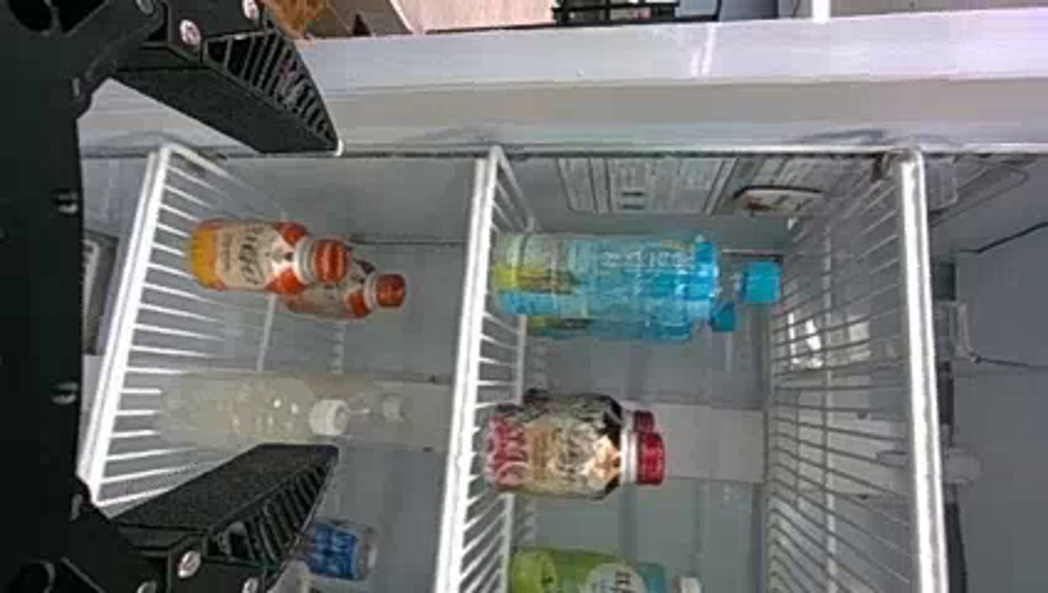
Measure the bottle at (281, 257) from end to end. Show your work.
Actual size ~ 13.2 cm
Endpoints: (188, 253), (347, 260)
Size in pixels = sqrt((347 - 188)**2 + (260 - 253)**2) = 159 px
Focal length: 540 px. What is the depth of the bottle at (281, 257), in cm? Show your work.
Distance = focal length * actual size / size in pixels = 540 * 13.2 / 159 = 44.8 cm
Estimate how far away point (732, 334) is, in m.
0.67
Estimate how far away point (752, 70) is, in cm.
31.4
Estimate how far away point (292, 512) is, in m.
0.14
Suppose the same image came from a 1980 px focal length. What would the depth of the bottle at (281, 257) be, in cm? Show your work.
Distance = focal length * actual size / size in pixels = 1980 * 13.2 / 159 = 164.4 cm
